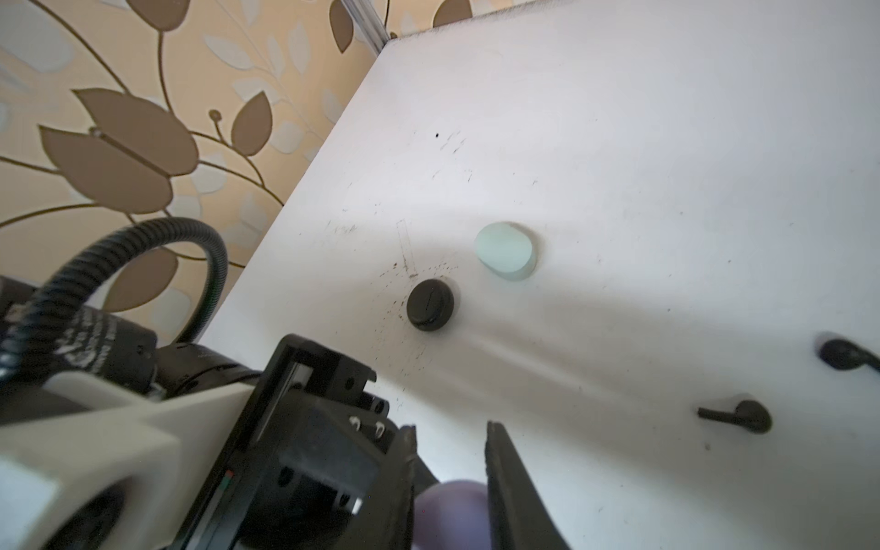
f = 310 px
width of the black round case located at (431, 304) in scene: 4.8 centimetres
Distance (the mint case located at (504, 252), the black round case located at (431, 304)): 8.2 centimetres
